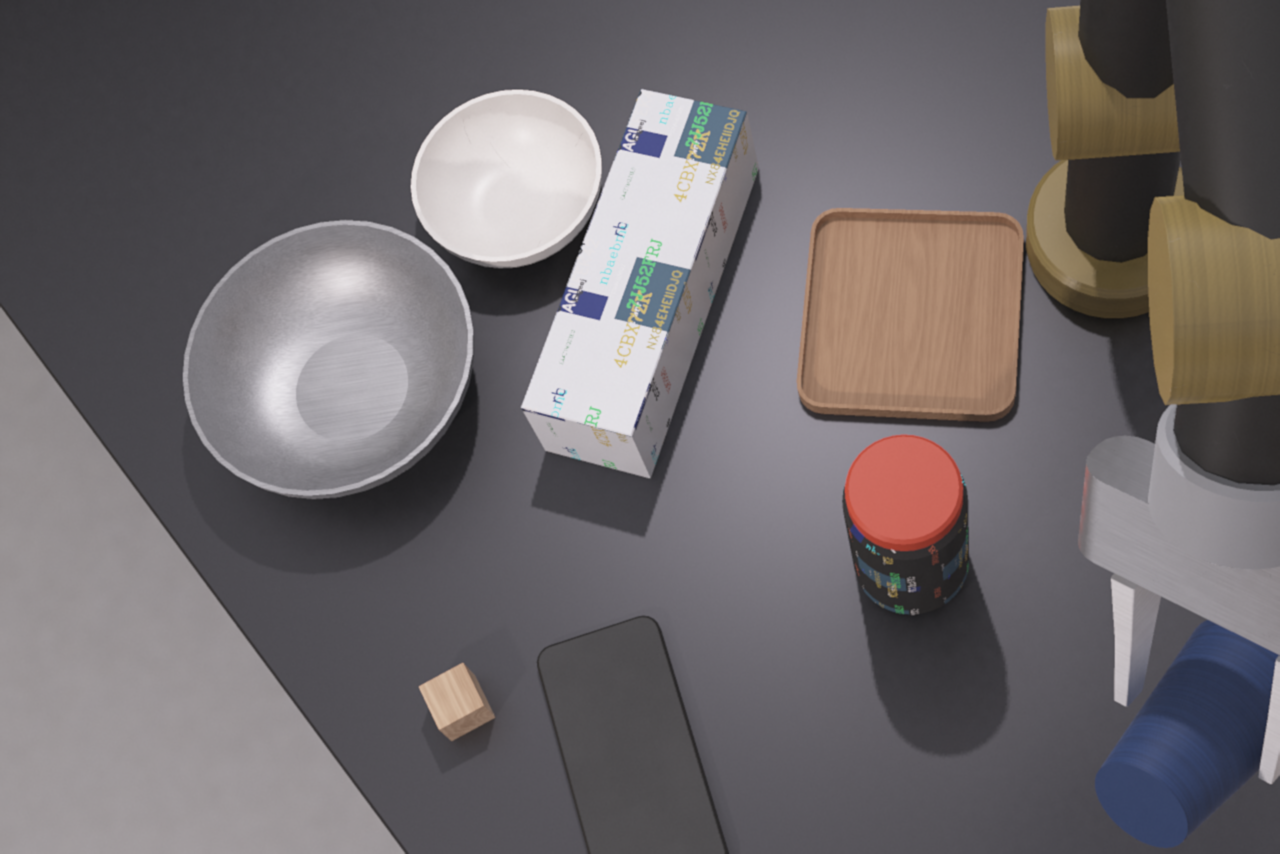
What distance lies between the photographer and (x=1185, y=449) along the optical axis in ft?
2.544

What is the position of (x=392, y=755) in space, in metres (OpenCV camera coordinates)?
(-0.144, 0.192, 1.139)

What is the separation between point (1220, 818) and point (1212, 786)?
7.95 inches

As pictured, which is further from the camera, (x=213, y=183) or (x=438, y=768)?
(x=213, y=183)

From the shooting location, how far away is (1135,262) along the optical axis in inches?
44.96

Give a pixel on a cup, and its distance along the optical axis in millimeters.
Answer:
(1191, 738), 869 millimeters

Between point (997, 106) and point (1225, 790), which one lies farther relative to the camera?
point (997, 106)

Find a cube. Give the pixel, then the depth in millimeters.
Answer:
(456, 702), 1115 millimeters

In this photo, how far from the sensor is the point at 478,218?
126.0cm

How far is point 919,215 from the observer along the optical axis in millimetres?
1205

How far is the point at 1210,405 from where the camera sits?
75.0 cm

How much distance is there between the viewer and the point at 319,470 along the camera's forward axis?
47.35 inches

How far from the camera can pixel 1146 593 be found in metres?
0.869

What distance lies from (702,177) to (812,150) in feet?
0.355

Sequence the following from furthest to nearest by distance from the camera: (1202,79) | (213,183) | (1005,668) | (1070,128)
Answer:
1. (213,183)
2. (1005,668)
3. (1070,128)
4. (1202,79)

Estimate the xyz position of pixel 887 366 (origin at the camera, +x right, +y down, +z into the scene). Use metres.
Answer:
(0.149, -0.036, 1.177)

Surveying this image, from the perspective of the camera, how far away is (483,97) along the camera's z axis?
4.090 feet

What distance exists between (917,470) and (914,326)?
18.6 centimetres

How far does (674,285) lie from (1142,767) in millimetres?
418
